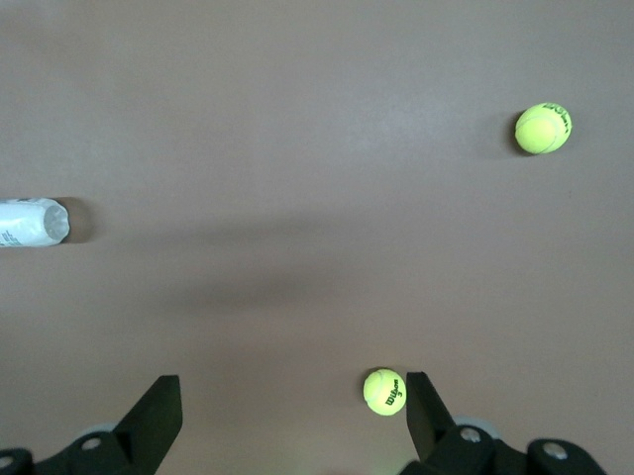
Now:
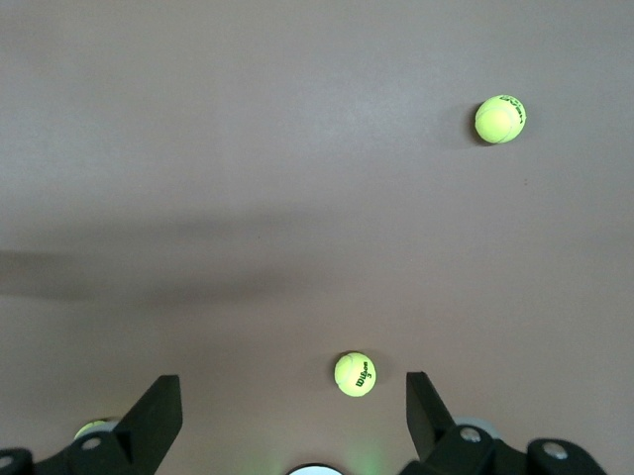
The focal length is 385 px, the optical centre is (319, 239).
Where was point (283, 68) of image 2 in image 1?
[316, 78]
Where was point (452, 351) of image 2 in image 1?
[488, 371]
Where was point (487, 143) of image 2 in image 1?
[528, 154]
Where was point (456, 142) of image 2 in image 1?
[494, 153]
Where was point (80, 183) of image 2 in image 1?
[115, 193]
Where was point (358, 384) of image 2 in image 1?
[388, 402]
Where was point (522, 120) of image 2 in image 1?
[567, 129]
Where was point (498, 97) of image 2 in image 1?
[542, 105]
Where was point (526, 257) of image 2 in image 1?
[570, 274]
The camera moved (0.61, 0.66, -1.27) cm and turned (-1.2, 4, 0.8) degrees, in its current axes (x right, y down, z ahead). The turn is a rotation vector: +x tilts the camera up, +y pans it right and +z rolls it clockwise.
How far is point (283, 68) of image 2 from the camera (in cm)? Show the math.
Same point in image 1: (316, 78)
Lens distortion: small
Corrected for the turn = (316, 78) rotated by (1.2, -4, -0.8) degrees = (287, 68)
Shift in x = 287 - 283 = 4 px, too small to triangulate
Depth ≈ 55.7 cm
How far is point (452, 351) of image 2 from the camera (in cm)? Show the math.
Same point in image 1: (488, 371)
Lens distortion: small
Corrected for the turn = (488, 371) rotated by (1.2, -4, -0.8) degrees = (458, 356)
Shift in x = 458 - 452 = 6 px, too small to triangulate
Depth ≈ 66.4 cm
